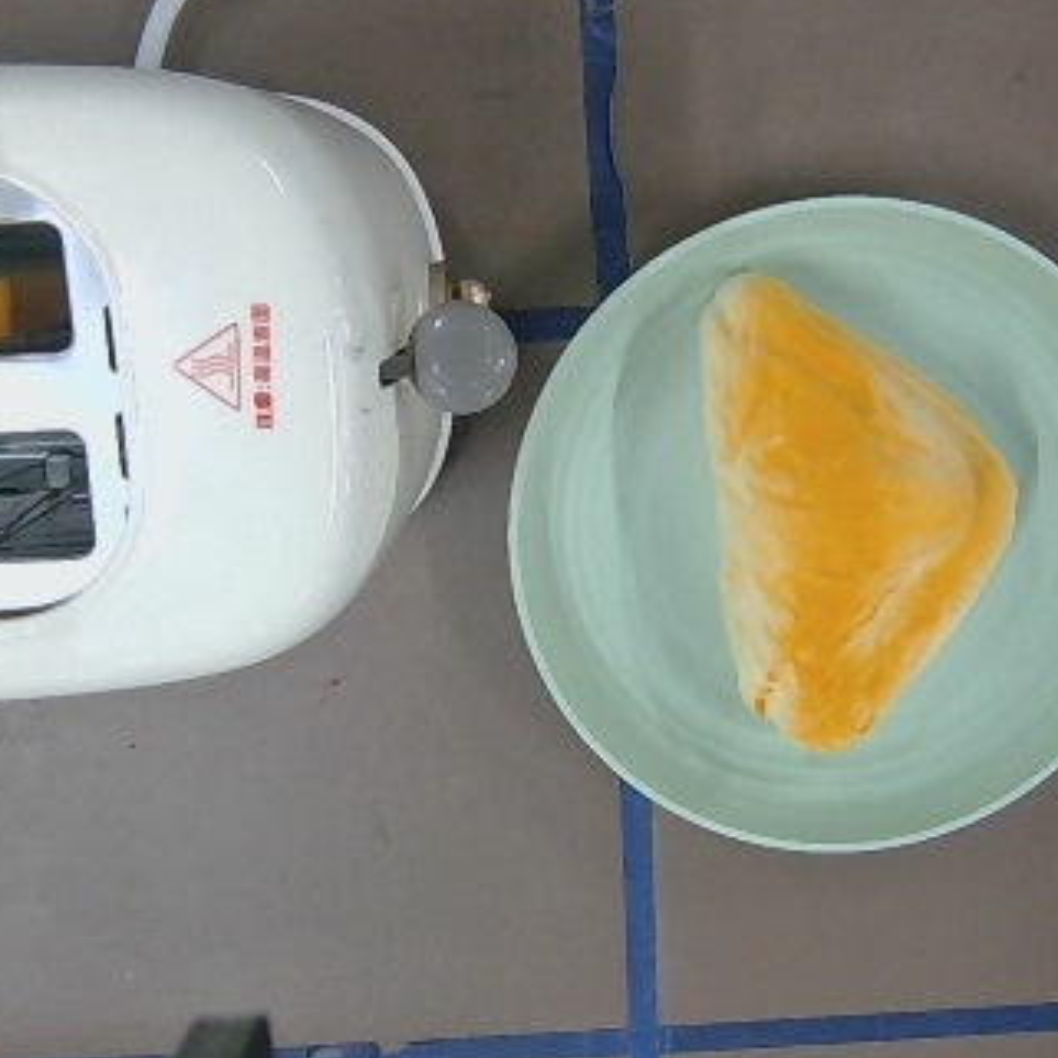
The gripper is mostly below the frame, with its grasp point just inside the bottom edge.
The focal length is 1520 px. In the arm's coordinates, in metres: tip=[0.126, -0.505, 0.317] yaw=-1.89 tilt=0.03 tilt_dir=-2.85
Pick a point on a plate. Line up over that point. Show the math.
Plate: at (614, 538)
Going straight down, the gripper lands at: (639, 554)
Offset right in the image ~ -0.008 m
Offset up in the image ~ 0.005 m
Image right, in the arm's axes = (cos(yaw), sin(yaw)) = (cos(-1.89), sin(-1.89)) = (-0.314, -0.949)
Image up, in the arm's axes = (-sin(yaw), cos(yaw)) = (0.949, -0.314)
Move = offset right * image right + offset up * image up = -0.008 * (-0.314, -0.949) + 0.005 * (0.949, -0.314) = (0.007, 0.006) m
New position = tip + move = (0.126, -0.505) + (0.007, 0.006) = (0.133, -0.499) m
Length of the move = sqrt(0.007**2 + 0.006**2) = 0.009 m
Already lined up (within 0.02 m)? 0.009 < 0.02, so yes
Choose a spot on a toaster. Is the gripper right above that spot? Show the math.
Toaster: at (136, 489)
Going straight down, the gripper lands at: (639, 554)
Offset right in the image ~ -0.107 m
Offset up in the image ~ 0.041 m
Image right, in the arm's axes = (cos(yaw), sin(yaw)) = (cos(-1.89), sin(-1.89)) = (-0.314, -0.949)
Image up, in the arm's axes = (-sin(yaw), cos(yaw)) = (0.949, -0.314)
Move = offset right * image right + offset up * image up = -0.107 * (-0.314, -0.949) + 0.041 * (0.949, -0.314) = (0.073, 0.089) m
New position = tip + move = (0.126, -0.505) + (0.073, 0.089) = (0.199, -0.416) m
Length of the move = sqrt(0.073**2 + 0.089**2) = 0.115 m
Lined up (within 0.02 m)? 0.115 >= 0.02, so no
